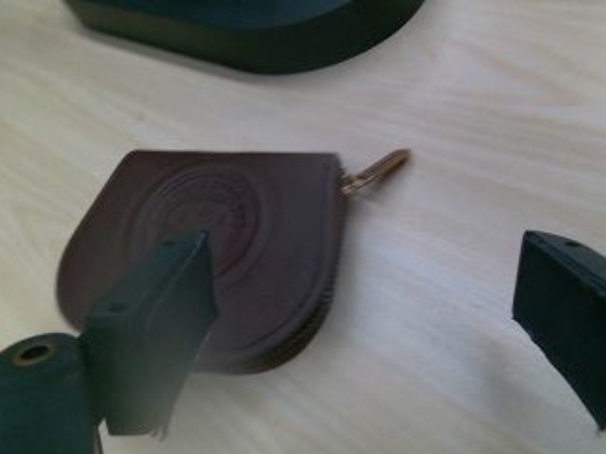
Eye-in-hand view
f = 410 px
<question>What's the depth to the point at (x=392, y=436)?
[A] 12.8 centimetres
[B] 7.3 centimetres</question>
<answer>A</answer>
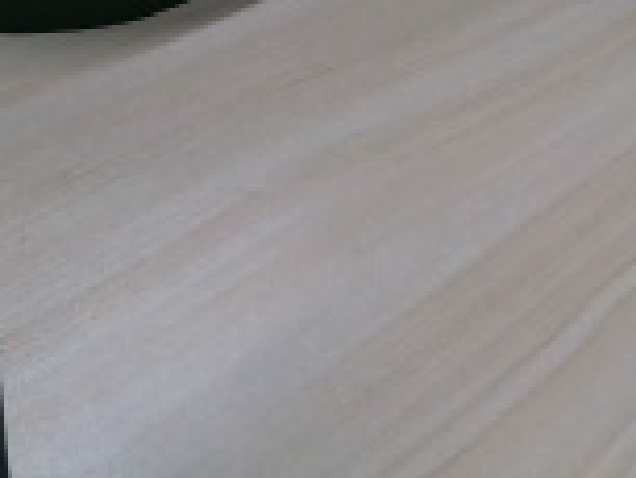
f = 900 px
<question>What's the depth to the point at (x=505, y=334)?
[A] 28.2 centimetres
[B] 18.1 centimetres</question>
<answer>B</answer>
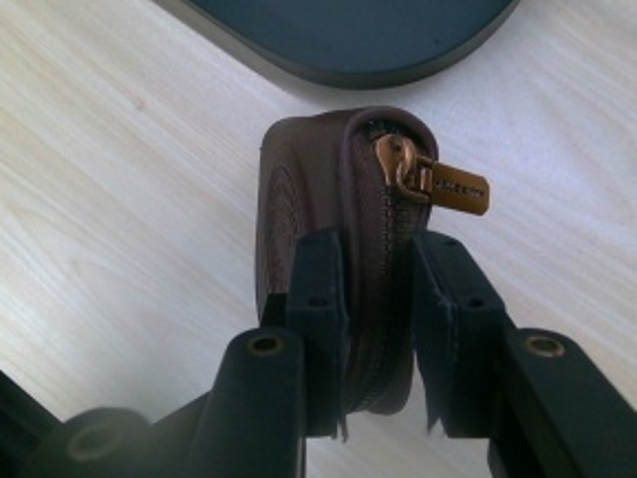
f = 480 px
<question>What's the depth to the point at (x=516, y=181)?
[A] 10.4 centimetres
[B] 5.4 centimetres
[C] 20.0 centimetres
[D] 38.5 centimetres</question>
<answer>C</answer>
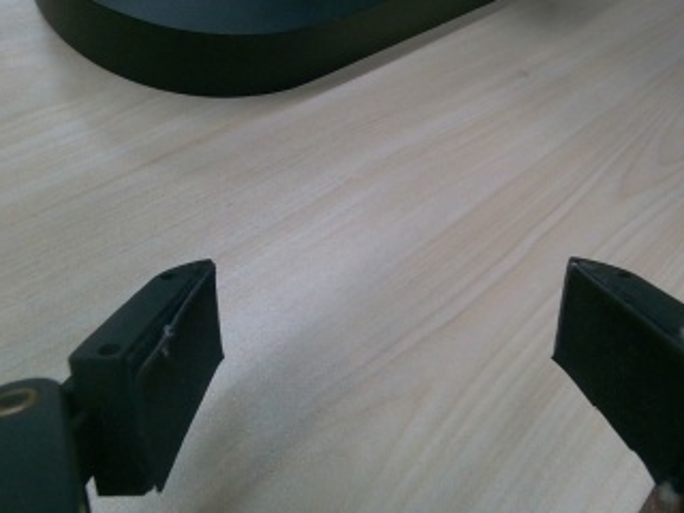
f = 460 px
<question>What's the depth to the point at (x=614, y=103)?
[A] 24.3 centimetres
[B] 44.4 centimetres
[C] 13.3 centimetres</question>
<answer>A</answer>
